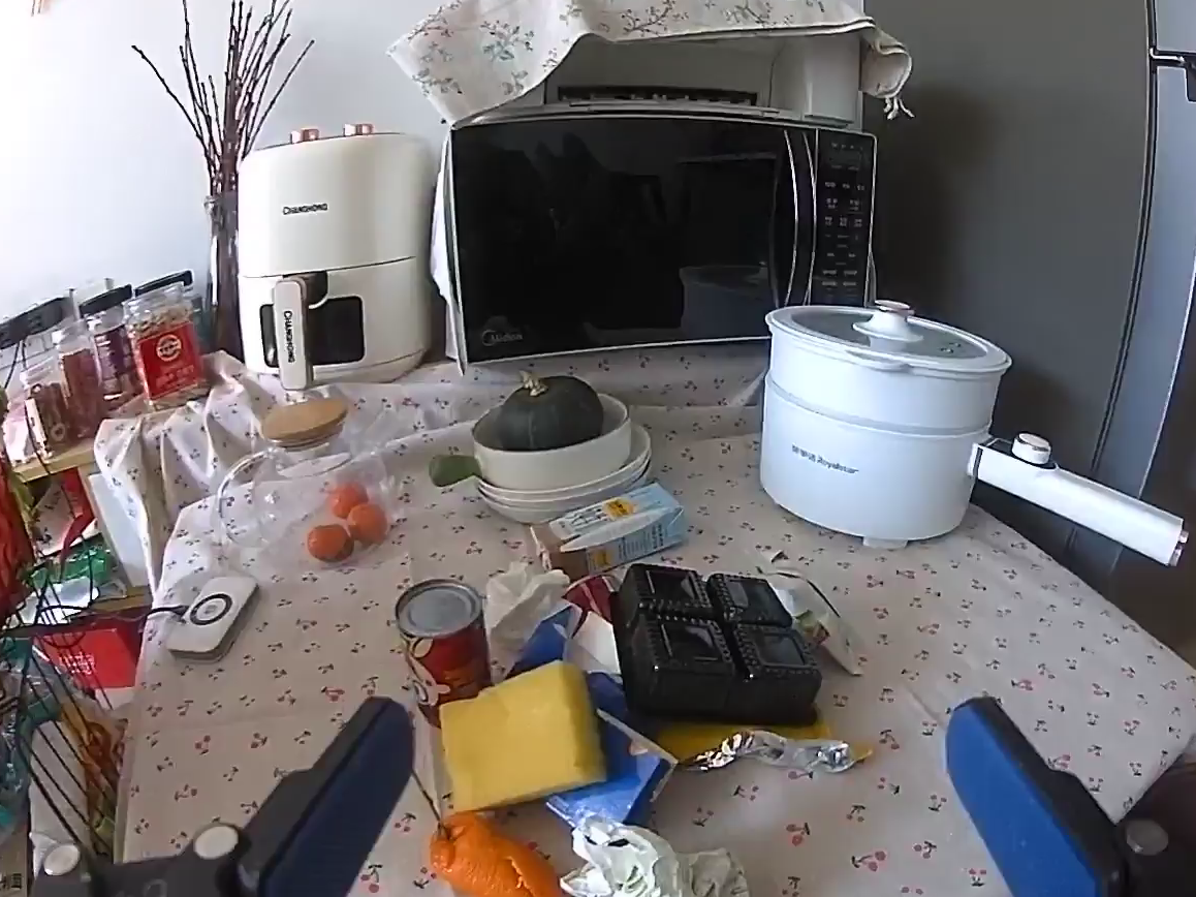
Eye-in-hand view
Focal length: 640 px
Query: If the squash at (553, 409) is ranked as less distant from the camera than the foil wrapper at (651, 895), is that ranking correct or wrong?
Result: wrong
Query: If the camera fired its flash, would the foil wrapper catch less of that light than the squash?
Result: no
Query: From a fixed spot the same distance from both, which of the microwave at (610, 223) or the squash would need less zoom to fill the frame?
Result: the microwave
